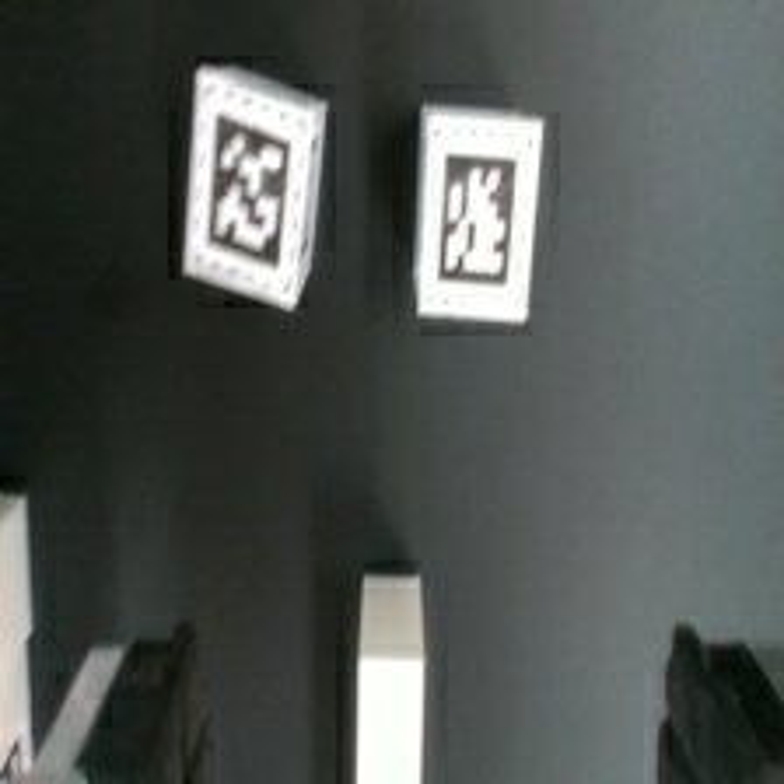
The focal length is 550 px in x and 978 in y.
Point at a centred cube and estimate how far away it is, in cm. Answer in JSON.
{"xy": [477, 166], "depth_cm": 15.2}
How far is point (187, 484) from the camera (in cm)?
19.7
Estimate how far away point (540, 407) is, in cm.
19.6
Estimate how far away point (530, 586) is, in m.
0.207
